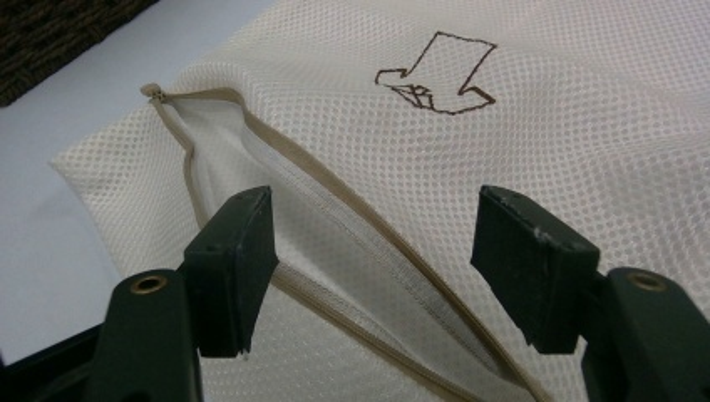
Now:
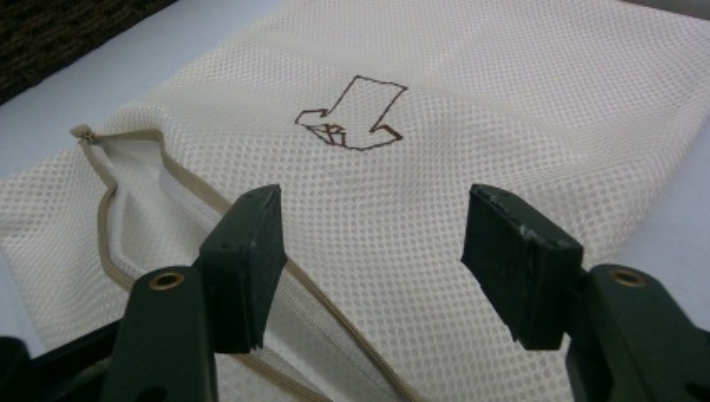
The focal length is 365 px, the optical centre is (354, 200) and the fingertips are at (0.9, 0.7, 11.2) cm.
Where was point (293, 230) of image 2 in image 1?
[385, 197]
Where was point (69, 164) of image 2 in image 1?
[143, 124]
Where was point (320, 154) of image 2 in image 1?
[408, 118]
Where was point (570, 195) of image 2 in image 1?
[693, 168]
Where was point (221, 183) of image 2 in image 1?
[312, 146]
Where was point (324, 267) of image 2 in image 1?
[420, 237]
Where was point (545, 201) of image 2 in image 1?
[660, 176]
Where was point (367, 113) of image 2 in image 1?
[452, 73]
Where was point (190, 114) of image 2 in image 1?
[268, 72]
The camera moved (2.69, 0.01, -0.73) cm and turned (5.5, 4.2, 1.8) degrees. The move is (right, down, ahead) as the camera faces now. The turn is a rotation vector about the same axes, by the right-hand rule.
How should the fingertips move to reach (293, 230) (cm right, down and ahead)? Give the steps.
Match in image 1: (385, 197)
Lens distortion: small
Corrected for the turn = (385, 197) rotated by (-5.5, -4.2, -1.8) degrees = (359, 232)
Shift in x = 359 - 293 = 66 px
Pixels from centre = 359 - 354 = 5 px
Depth = (focal length · move right - pixels from centre · move ahead) / shift = (365 · 2.69 - 5 · (-0.73)) / 66 = (981.85 - (-3.65)) / 66 = 985.5 / 66 = 14.9 cm
Right of the camera = (x - centre x) · depth / focal length = (293 - 354) · 14.9 / 365 = -2.5 cm
Down from the camera = (y - centre y) · depth / focal length = (230 - 200) · 14.9 / 365 = 1.2 cm
Offset = (right, down, depth) - fingertips = (-2.5, 1.2, 14.9) - (0.9, 0.7, 11.2) = (-3.4, 0.5, 3.7) cm
Would the fingertips close on that exact spot? no
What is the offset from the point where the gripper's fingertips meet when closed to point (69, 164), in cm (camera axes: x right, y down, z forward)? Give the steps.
Match in image 1: (143, 124)
Lens distortion: small
Corrected for the turn = (143, 124) rotated by (-5.5, -4.2, -1.8) degrees = (107, 165)
Shift in x = 107 - 69 = 38 px
Pixels from centre = 107 - 354 = -247 px
Depth = (focal length · move right - pixels from centre · move ahead) / shift = (365 · 2.69 - (-247) · (-0.73)) / 38 = (981.85 - 180.31) / 38 = 801.54 / 38 = 21.1 cm
Right of the camera = (x - centre x) · depth / focal length = (69 - 354) · 21.1 / 365 = -16.5 cm
Down from the camera = (y - centre y) · depth / focal length = (164 - 200) · 21.1 / 365 = -2.1 cm
Offset = (right, down, depth) - fingertips = (-16.5, -2.1, 21.1) - (0.9, 0.7, 11.2) = (-17.4, -2.8, 9.9) cm
Would the fingertips close on that exact spot? no
